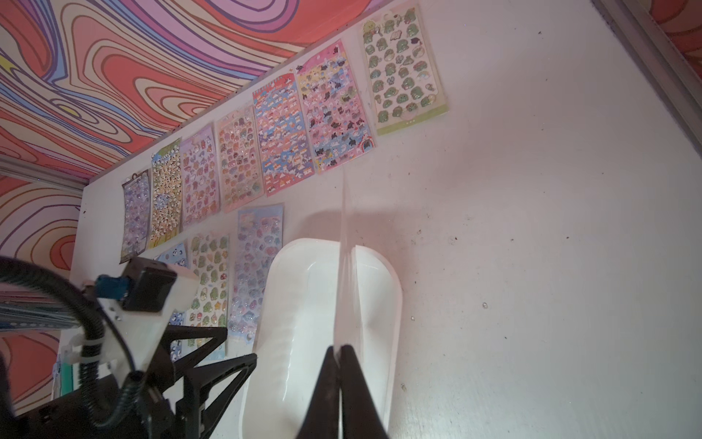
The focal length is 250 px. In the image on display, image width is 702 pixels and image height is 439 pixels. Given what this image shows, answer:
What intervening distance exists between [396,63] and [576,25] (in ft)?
0.727

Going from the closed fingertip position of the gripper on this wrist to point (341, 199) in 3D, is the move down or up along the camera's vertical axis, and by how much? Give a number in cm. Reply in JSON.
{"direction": "up", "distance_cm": 7.8}

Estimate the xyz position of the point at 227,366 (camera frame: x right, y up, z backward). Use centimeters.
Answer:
(-11.1, -13.6, -24.3)

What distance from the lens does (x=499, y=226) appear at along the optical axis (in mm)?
283

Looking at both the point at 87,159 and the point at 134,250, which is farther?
the point at 87,159

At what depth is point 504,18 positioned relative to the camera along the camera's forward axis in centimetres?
33.9

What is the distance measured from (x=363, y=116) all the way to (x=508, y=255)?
0.265 meters

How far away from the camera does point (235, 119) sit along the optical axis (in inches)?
19.75

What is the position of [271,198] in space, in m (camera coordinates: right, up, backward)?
(-0.117, 0.033, -0.419)

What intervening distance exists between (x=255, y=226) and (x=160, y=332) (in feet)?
0.741

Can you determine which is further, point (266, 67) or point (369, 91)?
point (266, 67)

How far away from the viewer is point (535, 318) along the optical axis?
0.825 ft

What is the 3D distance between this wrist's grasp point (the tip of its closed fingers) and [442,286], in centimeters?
23.0

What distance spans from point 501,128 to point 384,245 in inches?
7.87

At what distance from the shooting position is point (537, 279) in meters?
0.258

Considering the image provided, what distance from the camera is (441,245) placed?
0.987ft

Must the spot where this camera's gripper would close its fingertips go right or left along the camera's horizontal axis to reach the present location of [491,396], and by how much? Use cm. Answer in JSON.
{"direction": "right", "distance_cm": 15.4}

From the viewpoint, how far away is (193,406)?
8.24 inches

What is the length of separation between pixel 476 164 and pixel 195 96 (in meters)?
0.575

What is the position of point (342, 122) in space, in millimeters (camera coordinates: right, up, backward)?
(3, 146, -400)

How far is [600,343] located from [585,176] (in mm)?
156

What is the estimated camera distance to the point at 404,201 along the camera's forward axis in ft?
1.087

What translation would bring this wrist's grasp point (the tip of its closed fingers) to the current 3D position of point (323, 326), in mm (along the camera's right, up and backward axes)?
(-23, -84, -236)

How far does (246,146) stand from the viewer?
1.540ft

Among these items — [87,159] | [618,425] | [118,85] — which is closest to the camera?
[618,425]

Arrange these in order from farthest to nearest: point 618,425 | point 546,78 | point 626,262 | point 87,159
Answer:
point 87,159 → point 546,78 → point 626,262 → point 618,425
